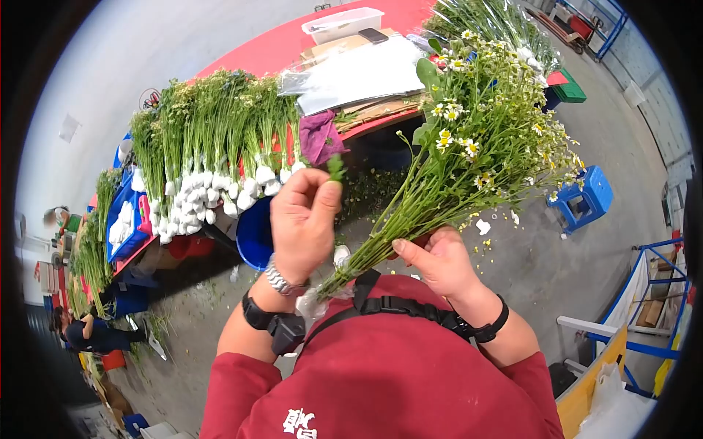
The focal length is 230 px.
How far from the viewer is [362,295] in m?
0.355

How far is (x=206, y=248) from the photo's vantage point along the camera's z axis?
1.469 metres

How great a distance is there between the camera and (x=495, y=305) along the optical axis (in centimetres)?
26.6

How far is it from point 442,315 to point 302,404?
0.259m

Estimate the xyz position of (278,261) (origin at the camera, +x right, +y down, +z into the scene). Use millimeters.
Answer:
(-93, 37, 247)

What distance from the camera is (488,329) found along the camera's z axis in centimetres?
26.9

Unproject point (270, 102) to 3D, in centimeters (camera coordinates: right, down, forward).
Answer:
(-35.0, -50.5, 74.7)

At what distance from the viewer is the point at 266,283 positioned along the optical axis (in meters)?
0.254

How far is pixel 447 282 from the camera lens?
10.28 inches

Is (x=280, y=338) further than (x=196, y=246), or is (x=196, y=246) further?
(x=196, y=246)

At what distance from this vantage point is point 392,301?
13.21 inches

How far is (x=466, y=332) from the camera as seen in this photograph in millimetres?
301

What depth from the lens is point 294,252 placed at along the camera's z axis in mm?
230

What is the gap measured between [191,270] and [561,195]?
3315 millimetres

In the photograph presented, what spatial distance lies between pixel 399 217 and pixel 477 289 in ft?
0.472

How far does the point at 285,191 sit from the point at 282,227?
1.51 inches

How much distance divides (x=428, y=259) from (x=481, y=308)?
0.357 ft

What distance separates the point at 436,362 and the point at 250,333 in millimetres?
245

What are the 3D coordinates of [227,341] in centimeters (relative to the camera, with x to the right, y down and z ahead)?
(-19.3, 16.6, 26.2)
